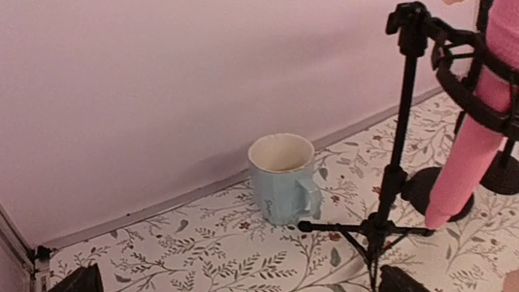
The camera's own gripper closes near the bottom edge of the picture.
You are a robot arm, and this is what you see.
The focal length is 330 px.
[request] right shift needed to reach the pink plastic microphone @ x=518, y=25?
1: Yes 2: No
[reply] 1: Yes
[request] is the light blue mug left of the jaws
1: No 2: Yes
[reply] 1: No
[request] Up or down, in the image from the gripper's camera, to point the fingers at the tripod @ x=410, y=19?
1: up 2: down
[reply] 1: up
[request] From the fingertips, how far forward (along the gripper axis) is the tripod @ x=410, y=19?
1: 16.2cm 2: 28.2cm 3: 9.3cm 4: 49.0cm
[reply] 1: 16.2cm
[request] How far left or right should I steer the arm to line up with the tripod @ x=410, y=19?
1: right: 12.7cm 2: left: 12.7cm
[reply] 1: right: 12.7cm
[request] how far is the pink plastic microphone @ x=518, y=25 off the gripper line vertically in the hand cam
1: up: 7.9cm 2: down: 7.9cm
[reply] 1: up: 7.9cm
